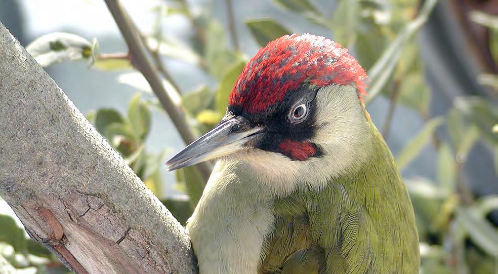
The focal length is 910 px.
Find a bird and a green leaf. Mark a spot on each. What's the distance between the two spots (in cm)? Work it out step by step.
Bird: at (301, 173), depth ~ 35.6 cm
Green leaf: at (59, 48), depth ~ 34.3 cm
Difference in the image plane ~ 10.4 cm
Depth difference = 35.6 - 34.3 = 1.3 cm
Total distance = sqrt(difference in the image plane**2 + depth difference**2) = sqrt(10.4**2 + 1.3**2) = 10.5 cm
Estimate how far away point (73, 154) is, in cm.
27.7
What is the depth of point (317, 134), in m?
0.350
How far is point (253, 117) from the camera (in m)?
0.333
